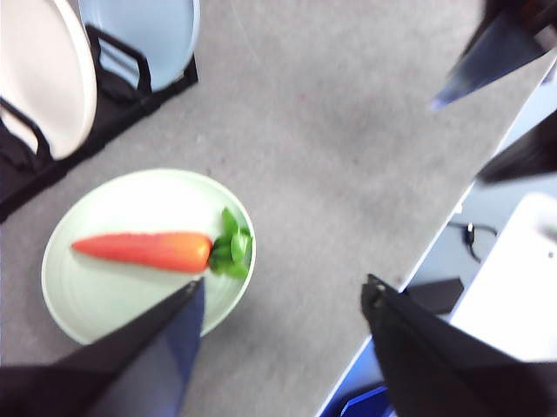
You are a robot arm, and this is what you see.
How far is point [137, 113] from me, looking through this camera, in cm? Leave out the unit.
50.2
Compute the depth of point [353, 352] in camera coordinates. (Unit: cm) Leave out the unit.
36.9
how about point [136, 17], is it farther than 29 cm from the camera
Yep
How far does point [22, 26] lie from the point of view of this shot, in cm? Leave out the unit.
42.8
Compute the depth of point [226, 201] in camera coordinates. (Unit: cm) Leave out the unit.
42.9
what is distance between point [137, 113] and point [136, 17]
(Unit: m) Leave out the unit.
0.119
